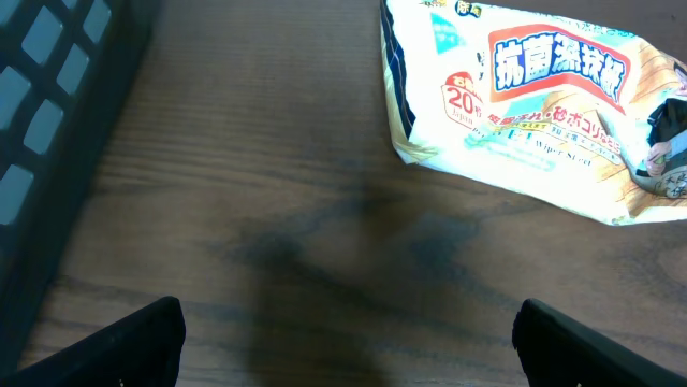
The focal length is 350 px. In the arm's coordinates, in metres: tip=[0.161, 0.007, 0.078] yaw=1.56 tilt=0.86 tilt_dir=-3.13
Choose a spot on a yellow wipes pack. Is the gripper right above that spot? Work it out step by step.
Yellow wipes pack: at (526, 108)
Spot straight below the gripper: (348, 328)
Offset right in the image ≈ 0.092 m
Offset up in the image ≈ 0.105 m
Image right, in the arm's axes = (cos(yaw), sin(yaw)) = (cos(1.56), sin(1.56)) = (0.011, 1.000)
Image up, in the arm's axes = (-sin(yaw), cos(yaw)) = (-1.000, 0.011)
Move = offset right × image right + offset up × image up = 0.092 × (0.011, 1.000) + 0.105 × (-1.000, 0.011) = (-0.104, 0.093) m
Goal = tip + move = (0.161, 0.007) + (-0.104, 0.093) = (0.057, 0.100) m
Length of the move = √((-0.104)² + 0.093²) = 0.140 m
Lined up (within 0.02 m)? 0.140 ≥ 0.02, so no
